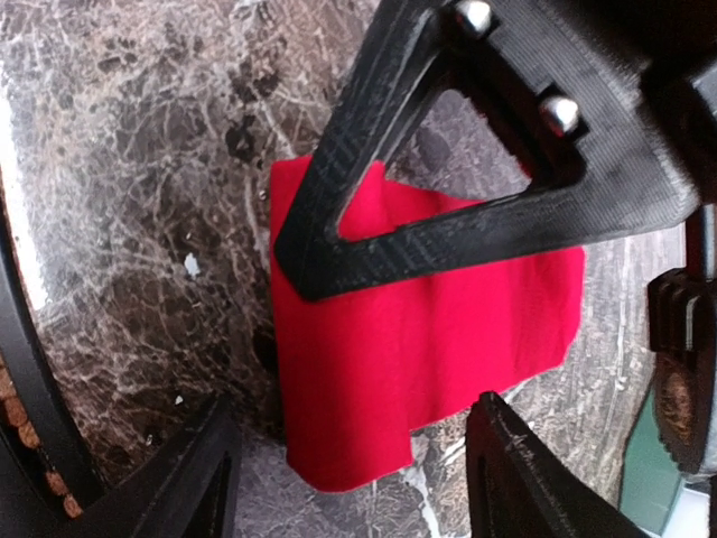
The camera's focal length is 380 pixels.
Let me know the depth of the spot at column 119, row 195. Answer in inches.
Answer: That's 3.0 inches.
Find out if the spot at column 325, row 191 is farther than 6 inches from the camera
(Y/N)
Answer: N
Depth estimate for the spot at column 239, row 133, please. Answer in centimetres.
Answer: 9.1 centimetres.
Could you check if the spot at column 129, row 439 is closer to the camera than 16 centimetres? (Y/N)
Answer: Y
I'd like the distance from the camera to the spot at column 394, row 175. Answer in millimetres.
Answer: Estimated at 119 millimetres.
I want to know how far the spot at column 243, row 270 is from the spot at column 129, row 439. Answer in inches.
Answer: Straight line: 2.1 inches.
